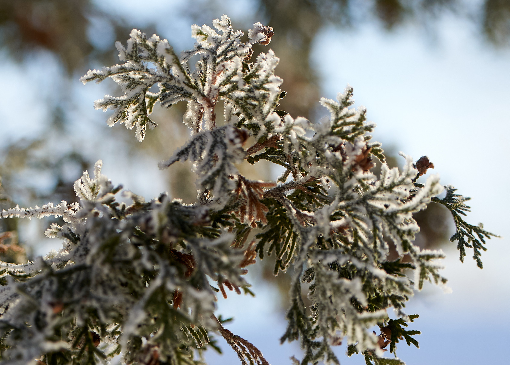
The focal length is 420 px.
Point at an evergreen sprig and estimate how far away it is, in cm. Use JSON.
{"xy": [463, 226], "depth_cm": 20.4}
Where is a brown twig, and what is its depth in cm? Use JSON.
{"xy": [263, 145], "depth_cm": 18.8}
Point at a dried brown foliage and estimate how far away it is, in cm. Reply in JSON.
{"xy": [251, 201], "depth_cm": 17.2}
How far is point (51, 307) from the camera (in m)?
0.125
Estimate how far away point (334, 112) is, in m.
0.173
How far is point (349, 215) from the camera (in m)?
0.164
